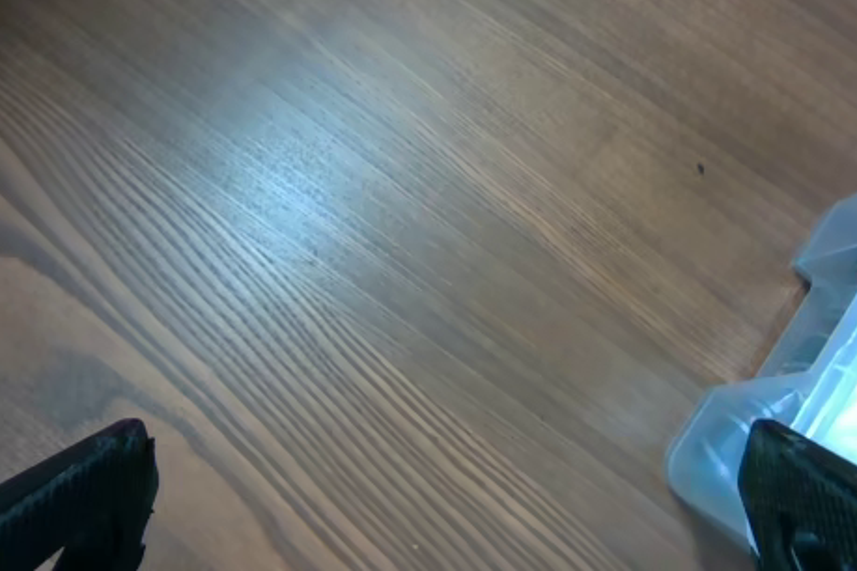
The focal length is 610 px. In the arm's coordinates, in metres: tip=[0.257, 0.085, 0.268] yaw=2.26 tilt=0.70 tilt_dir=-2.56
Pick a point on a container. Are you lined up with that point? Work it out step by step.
Container: at (811, 381)
Spot straight below the gripper: (408, 401)
Gap right in the picture ≈ 0.188 m
Gap up in the picture ≈ 0.012 m
Picture right, in the arm's axes = (cos(yaw), sin(yaw)) = (cos(2.26), sin(2.26)) = (-0.636, 0.772)
Picture up, in the arm's axes = (-sin(yaw), cos(yaw)) = (-0.772, -0.636)
Move = gap right · picture right + gap up · picture up = 0.188 · (-0.636, 0.772) + 0.012 · (-0.772, -0.636) = (-0.129, 0.138) m
New position = tip + move = (0.257, 0.085) + (-0.129, 0.138) = (0.128, 0.223) m
Length of the move = √((-0.129)² + 0.138²) = 0.189 m
Lined up (within 0.02 m)? 0.189 ≥ 0.02, so no
